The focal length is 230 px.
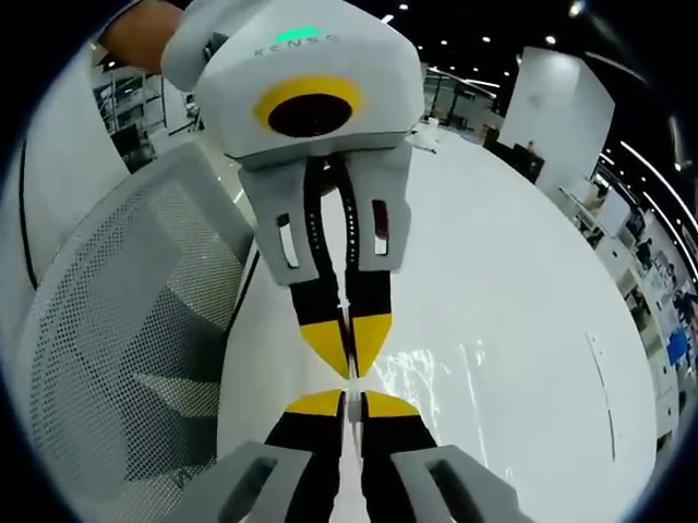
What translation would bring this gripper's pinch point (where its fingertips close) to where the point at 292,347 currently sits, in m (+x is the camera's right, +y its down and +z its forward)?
(-0.064, 0.008, 0.074)

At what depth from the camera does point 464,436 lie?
0.519 feet

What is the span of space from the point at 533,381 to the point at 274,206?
325 millimetres

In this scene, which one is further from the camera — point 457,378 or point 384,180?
point 457,378

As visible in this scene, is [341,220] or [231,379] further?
[341,220]

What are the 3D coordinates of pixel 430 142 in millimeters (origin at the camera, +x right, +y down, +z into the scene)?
(308, -522, 733)

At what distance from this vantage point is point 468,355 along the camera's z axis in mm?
217

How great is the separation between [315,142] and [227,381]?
19.5cm

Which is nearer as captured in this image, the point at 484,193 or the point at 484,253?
the point at 484,253

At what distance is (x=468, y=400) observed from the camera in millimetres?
183

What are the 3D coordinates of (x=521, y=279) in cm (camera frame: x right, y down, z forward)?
(29.7, 0.2, 31.8)

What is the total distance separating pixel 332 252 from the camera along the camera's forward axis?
0.29 meters

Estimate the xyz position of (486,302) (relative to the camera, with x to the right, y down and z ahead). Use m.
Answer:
(0.185, 0.033, 0.271)

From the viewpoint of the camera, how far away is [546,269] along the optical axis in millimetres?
356

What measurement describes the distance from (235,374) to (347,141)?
0.20 metres

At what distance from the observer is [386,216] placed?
0.343ft

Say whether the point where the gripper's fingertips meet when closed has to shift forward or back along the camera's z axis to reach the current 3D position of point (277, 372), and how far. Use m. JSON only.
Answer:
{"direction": "forward", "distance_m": 0.056}

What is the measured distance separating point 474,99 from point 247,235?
5568mm

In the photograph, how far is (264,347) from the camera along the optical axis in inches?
7.76

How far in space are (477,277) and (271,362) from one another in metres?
0.29

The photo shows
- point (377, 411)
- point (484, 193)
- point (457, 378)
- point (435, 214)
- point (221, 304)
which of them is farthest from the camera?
point (484, 193)

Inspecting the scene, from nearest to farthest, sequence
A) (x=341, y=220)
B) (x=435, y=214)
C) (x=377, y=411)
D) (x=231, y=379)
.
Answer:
(x=377, y=411) → (x=231, y=379) → (x=341, y=220) → (x=435, y=214)

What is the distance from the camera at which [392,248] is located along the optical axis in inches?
4.24

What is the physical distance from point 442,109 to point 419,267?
18.136ft

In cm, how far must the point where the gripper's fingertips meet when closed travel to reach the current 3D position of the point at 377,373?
7.7

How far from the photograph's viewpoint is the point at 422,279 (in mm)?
282

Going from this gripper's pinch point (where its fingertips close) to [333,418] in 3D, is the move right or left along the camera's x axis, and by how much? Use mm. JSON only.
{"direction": "left", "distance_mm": 18}
